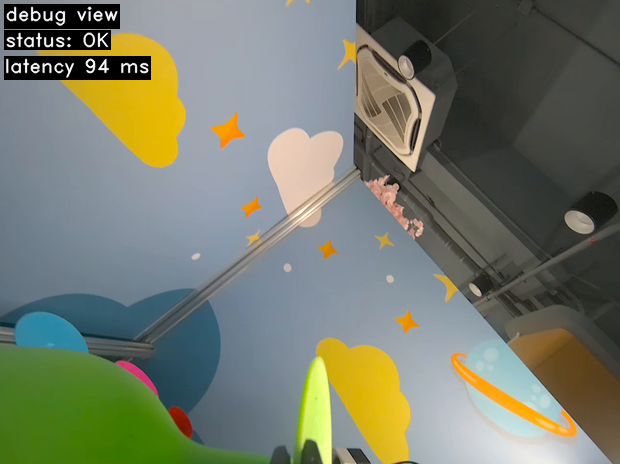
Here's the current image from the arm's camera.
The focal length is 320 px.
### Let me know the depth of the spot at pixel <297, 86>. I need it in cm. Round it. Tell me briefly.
65 centimeters, roughly.

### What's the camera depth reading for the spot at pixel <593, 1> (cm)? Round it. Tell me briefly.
Roughly 214 centimeters.

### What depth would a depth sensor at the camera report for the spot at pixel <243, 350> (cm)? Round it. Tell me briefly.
91 centimeters, roughly.

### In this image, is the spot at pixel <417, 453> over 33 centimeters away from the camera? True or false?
true

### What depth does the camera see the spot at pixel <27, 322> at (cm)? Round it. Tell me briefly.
Depth: 29 centimeters.

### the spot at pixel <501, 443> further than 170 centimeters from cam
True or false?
false

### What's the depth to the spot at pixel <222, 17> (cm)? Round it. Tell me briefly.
Somewhere near 47 centimeters.

